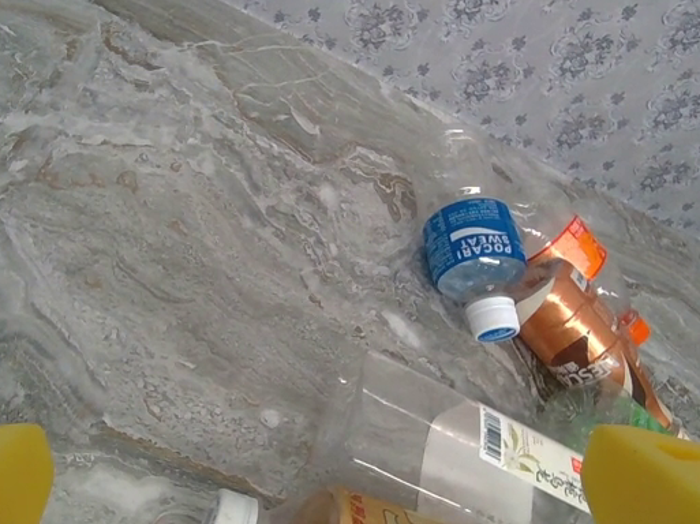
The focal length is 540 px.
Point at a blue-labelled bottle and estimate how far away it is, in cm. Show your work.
Location: (472, 240)
Endpoints: (425, 244), (516, 227)
Span in pixels = √((516 - 425)² + (244 - 227)²) = 93 px
True span ≈ 6.1 cm
Distance = focal length × true span / span in pixels = 540 × 6.1 / 93 = 35.4 cm
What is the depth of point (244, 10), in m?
0.482
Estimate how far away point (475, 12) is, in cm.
46.1
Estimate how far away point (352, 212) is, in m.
0.396
